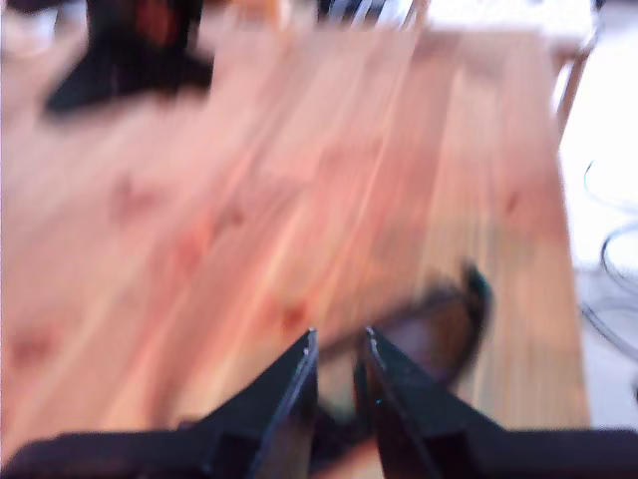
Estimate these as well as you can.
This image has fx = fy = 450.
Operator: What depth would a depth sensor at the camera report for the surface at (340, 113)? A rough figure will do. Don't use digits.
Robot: Forty-one centimetres
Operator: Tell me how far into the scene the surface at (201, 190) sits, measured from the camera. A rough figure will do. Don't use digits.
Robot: Thirty-five centimetres
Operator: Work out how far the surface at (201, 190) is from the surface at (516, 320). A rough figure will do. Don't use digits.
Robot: Twenty-four centimetres
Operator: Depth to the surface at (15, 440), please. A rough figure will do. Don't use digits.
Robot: Twenty-two centimetres
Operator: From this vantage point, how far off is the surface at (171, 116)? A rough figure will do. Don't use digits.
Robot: Forty-three centimetres
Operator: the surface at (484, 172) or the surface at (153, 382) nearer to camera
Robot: The surface at (153, 382)
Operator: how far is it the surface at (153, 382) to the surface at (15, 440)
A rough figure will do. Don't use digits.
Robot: Seven centimetres
